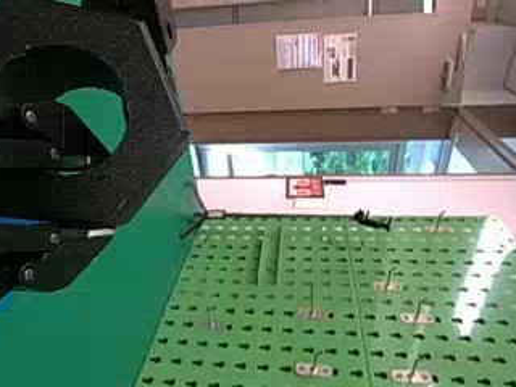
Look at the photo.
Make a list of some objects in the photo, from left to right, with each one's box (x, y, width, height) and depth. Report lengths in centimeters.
1. metal pegboard hook: [202, 306, 22, 26]; 85.7 cm
2. white paper sheet: [276, 34, 46, 35]; 242.8 cm
3. red sign: [287, 177, 37, 21]; 161.7 cm
4. metal pegboard hook: [295, 352, 39, 27]; 73.6 cm
5. metal pegboard hook: [297, 282, 32, 39]; 86.5 cm
6. white paper sheet: [324, 32, 34, 52]; 242.1 cm
7. black hook: [353, 210, 39, 22]; 100.2 cm
8. metal pegboard hook: [372, 268, 30, 24]; 91.8 cm
9. metal pegboard hook: [400, 298, 35, 28]; 82.3 cm

